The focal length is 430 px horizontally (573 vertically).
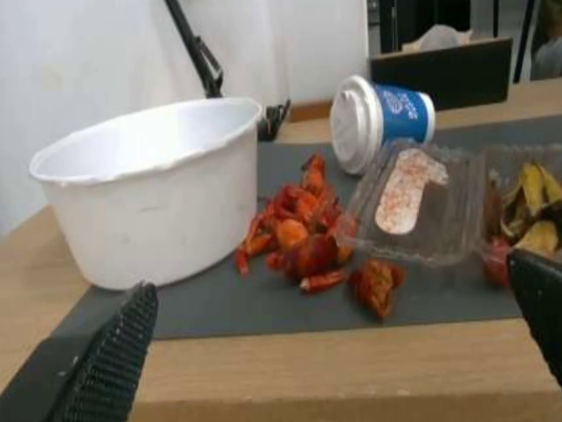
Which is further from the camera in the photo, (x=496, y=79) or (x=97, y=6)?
(x=97, y=6)

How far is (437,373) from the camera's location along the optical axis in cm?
24.8

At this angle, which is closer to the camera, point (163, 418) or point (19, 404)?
point (19, 404)

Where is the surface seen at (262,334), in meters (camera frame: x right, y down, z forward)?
(-0.013, 0.067, 0.306)

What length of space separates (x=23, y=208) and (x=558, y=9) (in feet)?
5.60

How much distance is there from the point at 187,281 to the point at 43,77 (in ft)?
2.35

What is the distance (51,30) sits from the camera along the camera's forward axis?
2.902 ft

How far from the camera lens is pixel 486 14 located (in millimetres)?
2154

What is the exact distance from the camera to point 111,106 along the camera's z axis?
2.988 ft

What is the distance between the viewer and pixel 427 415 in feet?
0.79

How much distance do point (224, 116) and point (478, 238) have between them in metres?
0.30

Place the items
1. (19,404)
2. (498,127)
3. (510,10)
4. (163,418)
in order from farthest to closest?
1. (510,10)
2. (498,127)
3. (163,418)
4. (19,404)

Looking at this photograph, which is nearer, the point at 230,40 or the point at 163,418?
the point at 163,418

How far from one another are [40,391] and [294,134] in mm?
676

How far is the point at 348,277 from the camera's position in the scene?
12.70 inches

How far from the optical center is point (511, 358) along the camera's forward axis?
24.7 cm

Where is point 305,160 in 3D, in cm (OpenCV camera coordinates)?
(3.5, -5.2, 60.0)

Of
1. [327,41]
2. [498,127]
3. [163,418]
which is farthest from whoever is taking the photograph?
[327,41]

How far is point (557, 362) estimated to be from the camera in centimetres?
9.7

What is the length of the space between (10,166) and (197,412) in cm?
91.7

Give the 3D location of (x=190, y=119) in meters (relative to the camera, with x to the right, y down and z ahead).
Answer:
(-0.109, -0.082, 0.527)

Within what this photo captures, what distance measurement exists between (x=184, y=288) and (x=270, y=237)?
0.281 ft

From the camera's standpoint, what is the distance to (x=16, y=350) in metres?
0.35
